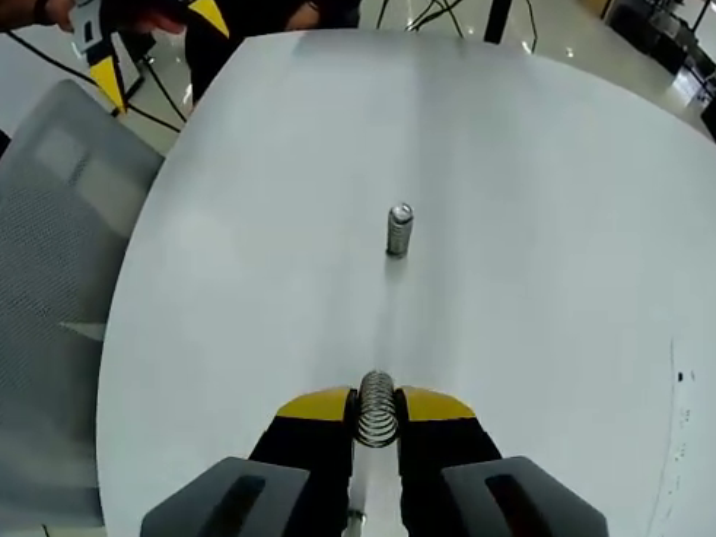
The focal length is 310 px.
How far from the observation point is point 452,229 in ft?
0.789

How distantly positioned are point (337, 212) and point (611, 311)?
26.2 centimetres

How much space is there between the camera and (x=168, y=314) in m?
0.224

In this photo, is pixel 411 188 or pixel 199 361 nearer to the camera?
pixel 199 361

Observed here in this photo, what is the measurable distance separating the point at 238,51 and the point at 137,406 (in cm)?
48.6

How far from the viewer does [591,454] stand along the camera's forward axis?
164 mm

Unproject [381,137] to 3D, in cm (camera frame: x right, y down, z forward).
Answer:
(2.2, -12.6, 27.9)

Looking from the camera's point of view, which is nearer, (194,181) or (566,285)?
(566,285)

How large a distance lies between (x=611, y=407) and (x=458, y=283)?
0.603 feet

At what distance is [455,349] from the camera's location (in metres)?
0.207

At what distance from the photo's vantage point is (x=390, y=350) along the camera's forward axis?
0.209m

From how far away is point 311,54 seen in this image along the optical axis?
34.5 cm

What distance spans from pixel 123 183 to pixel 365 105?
0.928 feet

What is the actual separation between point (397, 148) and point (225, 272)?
189mm

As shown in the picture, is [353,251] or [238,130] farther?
[238,130]

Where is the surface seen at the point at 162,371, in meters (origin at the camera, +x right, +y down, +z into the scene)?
(-0.161, 0.085, 0.207)

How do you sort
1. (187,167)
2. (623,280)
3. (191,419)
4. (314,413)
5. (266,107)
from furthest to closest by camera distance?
(266,107)
(187,167)
(623,280)
(191,419)
(314,413)

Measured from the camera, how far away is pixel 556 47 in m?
1.644

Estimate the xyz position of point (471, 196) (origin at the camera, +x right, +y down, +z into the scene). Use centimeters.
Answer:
(9.9, -6.3, 25.1)

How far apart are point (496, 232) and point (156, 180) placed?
0.347 m

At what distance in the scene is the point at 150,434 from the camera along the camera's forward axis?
0.187 meters

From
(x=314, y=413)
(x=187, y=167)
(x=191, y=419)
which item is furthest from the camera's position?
(x=187, y=167)

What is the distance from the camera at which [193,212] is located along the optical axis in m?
0.259
